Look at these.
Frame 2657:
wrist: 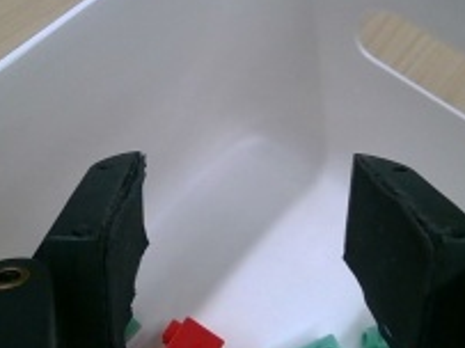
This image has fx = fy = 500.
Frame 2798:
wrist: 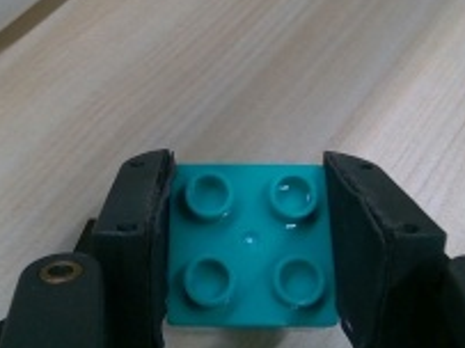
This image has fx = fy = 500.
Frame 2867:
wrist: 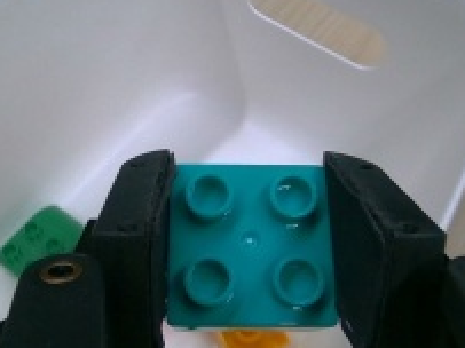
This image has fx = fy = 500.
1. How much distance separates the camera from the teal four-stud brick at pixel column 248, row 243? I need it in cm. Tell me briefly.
Estimated at 9.0 centimetres.
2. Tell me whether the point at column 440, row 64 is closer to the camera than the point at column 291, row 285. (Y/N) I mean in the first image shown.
N
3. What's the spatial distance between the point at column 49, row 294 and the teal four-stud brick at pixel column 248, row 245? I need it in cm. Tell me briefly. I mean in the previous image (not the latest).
Best guess: 3.5 centimetres.
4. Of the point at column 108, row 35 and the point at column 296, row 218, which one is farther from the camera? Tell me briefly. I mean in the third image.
The point at column 108, row 35.
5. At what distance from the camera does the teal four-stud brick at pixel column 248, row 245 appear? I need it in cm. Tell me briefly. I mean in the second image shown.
The depth is 8.7 centimetres.
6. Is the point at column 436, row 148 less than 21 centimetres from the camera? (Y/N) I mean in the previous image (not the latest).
Y
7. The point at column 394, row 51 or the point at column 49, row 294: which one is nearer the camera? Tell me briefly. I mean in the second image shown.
Looks like the point at column 49, row 294.
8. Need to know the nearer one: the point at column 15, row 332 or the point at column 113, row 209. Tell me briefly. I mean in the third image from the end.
I'd say the point at column 15, row 332.
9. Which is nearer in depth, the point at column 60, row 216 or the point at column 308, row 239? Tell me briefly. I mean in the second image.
That's the point at column 308, row 239.
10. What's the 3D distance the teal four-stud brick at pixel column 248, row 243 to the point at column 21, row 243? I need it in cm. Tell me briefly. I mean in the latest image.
That's roughly 21.0 centimetres.
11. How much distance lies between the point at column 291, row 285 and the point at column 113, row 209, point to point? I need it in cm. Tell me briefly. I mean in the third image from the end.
Best guess: 18.2 centimetres.
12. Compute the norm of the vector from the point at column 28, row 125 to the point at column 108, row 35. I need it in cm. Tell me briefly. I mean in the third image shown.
I get 6.4 centimetres.
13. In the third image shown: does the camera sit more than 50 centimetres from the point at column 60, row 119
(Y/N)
N
